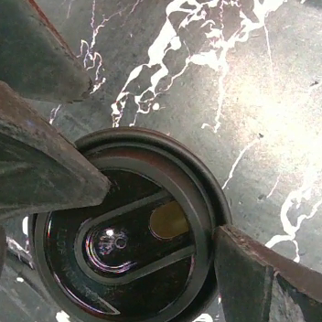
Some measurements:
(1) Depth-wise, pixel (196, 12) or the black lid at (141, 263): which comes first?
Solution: The black lid at (141, 263).
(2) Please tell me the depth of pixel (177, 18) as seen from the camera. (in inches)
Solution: Around 11 in.
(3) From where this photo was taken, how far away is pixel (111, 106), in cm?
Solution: Around 28 cm.
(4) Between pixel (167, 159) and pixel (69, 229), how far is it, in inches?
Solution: Around 2 in.
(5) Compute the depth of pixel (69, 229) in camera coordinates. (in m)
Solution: Around 0.15 m.
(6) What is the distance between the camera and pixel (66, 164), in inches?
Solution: Around 4 in.
